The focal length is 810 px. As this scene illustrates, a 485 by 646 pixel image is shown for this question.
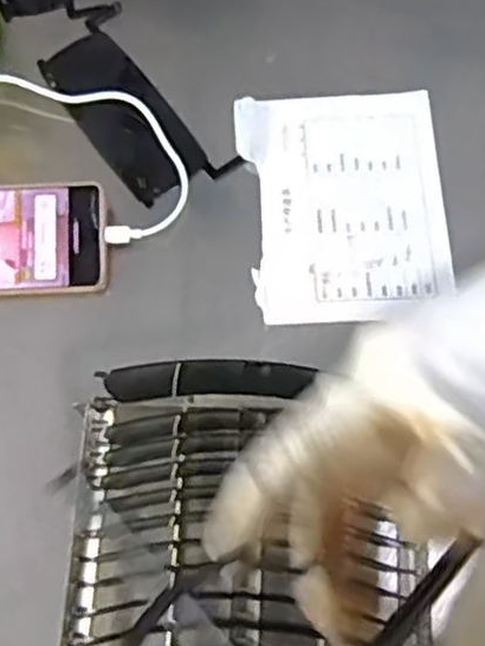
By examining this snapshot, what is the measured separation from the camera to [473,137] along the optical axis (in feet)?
1.88

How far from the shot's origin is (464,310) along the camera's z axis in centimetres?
24.6

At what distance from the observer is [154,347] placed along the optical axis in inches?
41.61

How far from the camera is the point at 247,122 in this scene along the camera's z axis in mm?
577

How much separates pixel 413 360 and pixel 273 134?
37.3 centimetres

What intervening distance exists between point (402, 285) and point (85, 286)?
0.21m

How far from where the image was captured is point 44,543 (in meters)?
0.52

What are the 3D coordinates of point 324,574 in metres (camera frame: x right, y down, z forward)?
(0.026, 0.080, 0.264)

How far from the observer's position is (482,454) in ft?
0.69

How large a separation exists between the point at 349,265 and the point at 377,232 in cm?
3.2

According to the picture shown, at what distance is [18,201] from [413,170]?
0.28 metres

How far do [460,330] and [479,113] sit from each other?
390 millimetres

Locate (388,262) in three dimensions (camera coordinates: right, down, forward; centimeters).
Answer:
(9.9, -4.1, 54.2)

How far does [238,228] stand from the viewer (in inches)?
41.38

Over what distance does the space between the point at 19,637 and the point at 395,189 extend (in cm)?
37.5

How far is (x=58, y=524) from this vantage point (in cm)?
53.4

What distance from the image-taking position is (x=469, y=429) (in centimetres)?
21.8

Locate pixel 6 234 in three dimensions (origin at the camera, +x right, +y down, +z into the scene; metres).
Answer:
(-0.159, -0.061, 0.543)
